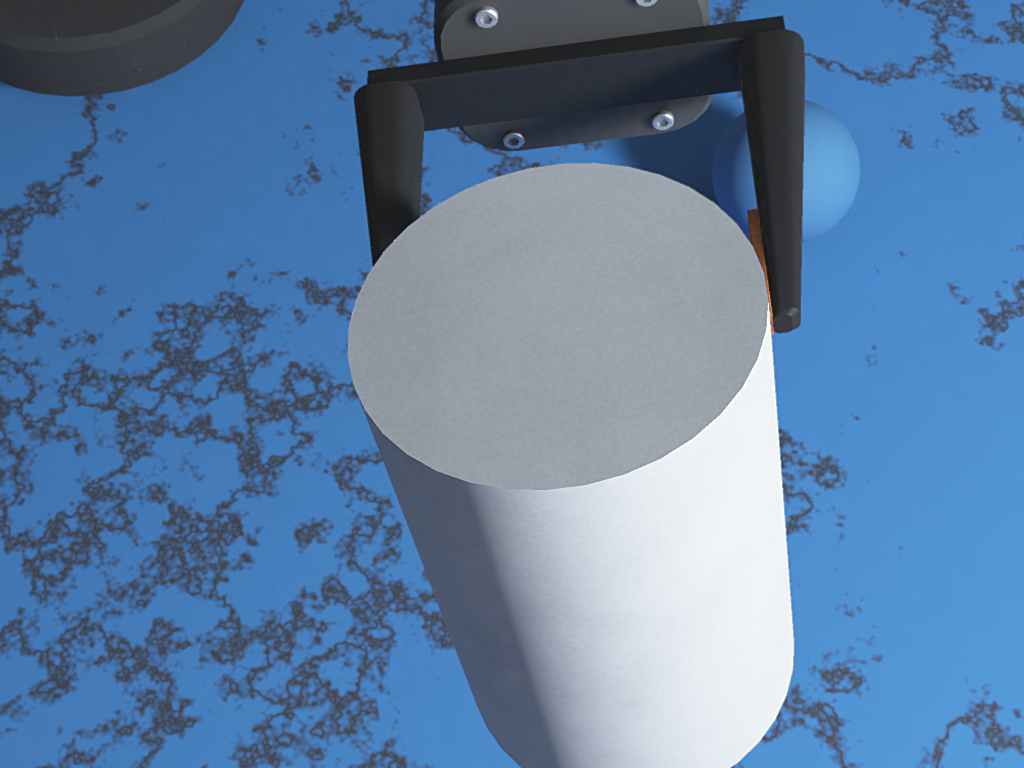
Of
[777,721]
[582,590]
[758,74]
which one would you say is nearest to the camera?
[582,590]

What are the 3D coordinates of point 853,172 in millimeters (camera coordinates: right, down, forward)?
(129, -80, 652)

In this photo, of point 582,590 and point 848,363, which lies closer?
point 582,590

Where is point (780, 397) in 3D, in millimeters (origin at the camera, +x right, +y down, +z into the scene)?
(101, 5, 648)

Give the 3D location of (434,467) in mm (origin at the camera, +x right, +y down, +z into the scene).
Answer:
(-11, 12, 250)

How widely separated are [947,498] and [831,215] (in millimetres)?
115

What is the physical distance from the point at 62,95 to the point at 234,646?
0.260 meters

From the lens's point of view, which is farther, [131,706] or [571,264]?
[131,706]

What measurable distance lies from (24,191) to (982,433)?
15.29 inches

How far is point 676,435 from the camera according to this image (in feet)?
0.810

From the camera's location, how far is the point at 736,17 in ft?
2.454

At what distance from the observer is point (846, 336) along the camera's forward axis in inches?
26.08

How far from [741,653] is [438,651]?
0.304m

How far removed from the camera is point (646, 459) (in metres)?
0.245

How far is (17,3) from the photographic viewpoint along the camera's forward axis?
0.702m

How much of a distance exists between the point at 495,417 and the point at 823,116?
427 mm

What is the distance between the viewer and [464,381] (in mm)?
259

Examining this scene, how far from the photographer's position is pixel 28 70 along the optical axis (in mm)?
706

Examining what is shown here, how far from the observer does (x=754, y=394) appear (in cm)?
25.7

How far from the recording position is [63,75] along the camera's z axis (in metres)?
0.706

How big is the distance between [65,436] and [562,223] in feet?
1.321

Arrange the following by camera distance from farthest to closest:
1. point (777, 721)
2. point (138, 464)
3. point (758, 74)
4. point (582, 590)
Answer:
point (138, 464)
point (777, 721)
point (758, 74)
point (582, 590)
